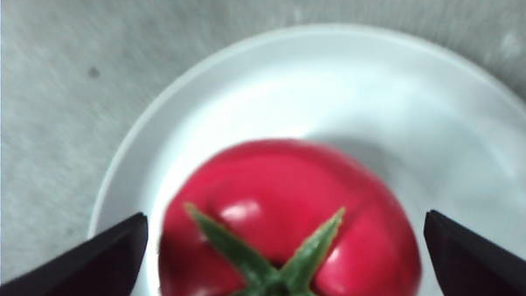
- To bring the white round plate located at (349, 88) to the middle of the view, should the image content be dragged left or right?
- left
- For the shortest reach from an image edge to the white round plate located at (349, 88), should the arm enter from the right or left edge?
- right
